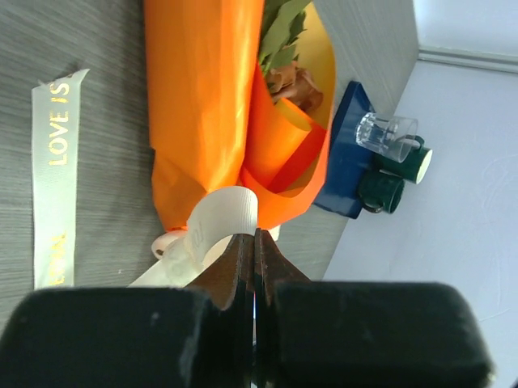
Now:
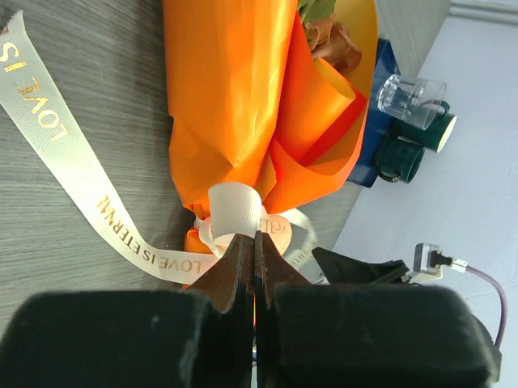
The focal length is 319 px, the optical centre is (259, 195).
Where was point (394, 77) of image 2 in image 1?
[370, 114]
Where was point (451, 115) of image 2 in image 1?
[426, 149]
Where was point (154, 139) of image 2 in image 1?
[138, 169]
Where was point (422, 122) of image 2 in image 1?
[398, 155]
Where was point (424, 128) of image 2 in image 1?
[400, 160]
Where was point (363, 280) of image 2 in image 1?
hidden
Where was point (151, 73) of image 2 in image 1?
[137, 112]
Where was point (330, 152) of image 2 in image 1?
[297, 179]
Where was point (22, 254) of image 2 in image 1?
[11, 273]
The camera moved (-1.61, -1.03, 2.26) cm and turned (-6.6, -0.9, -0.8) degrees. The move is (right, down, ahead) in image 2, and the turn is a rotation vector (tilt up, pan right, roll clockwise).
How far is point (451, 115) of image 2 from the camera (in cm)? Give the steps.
In image 1: (426, 149)
Lens distortion: small
Corrected for the turn = (426, 149) rotated by (6.6, 0.9, 0.8) degrees = (437, 113)
Parallax in x = 437 - 451 = -14 px
Pixels from centre = 437 - 259 = 178 px
Depth = (focal length * move right - pixels from centre * move ahead) / parallax = (319 * (-1.61) - 178 * 2.26) / (-14) = (-513.59 - 402.28) / (-14) = -915.87 / (-14) = 65.4 cm
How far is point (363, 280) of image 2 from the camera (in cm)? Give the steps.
In image 1: hidden, so can't triangulate
Depth ≈ 43.0 cm
